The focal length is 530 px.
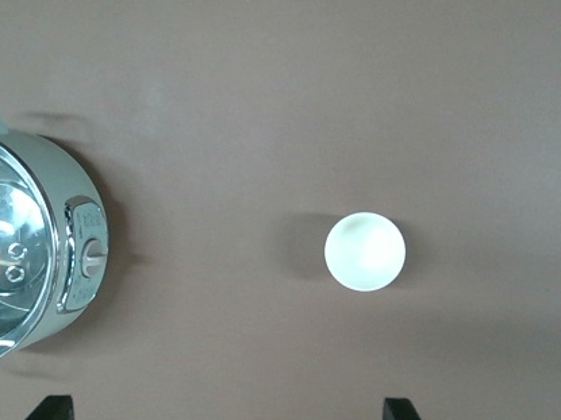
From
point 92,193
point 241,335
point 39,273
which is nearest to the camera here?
point 39,273

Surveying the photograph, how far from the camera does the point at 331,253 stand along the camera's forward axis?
1.712 ft

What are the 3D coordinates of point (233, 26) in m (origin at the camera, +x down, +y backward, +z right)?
(-0.207, -0.597, -0.054)

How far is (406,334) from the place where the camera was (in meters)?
0.60

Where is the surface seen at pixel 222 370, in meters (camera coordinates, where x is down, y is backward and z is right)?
(0.192, -0.615, -0.069)

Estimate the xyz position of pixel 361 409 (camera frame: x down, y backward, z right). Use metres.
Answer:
(0.233, -0.604, 0.094)

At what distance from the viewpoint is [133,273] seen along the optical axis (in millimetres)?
619

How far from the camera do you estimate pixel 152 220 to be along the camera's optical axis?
0.61m

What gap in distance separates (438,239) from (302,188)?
163mm

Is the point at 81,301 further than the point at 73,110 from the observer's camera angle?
No

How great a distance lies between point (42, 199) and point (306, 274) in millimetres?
292

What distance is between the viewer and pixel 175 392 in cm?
62.1

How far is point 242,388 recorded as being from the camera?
2.015ft

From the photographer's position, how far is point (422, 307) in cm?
59.4

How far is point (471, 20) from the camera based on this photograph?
57.7cm

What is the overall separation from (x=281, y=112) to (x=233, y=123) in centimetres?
5.7

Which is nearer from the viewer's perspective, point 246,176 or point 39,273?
point 39,273

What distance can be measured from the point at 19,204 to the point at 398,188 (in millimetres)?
418

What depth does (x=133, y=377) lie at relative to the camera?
62.5 cm

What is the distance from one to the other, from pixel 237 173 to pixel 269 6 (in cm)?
19.1

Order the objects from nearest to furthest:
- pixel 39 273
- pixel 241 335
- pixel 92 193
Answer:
pixel 39 273
pixel 92 193
pixel 241 335

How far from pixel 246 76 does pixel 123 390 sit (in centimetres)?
40.5

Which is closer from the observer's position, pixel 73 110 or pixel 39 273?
pixel 39 273
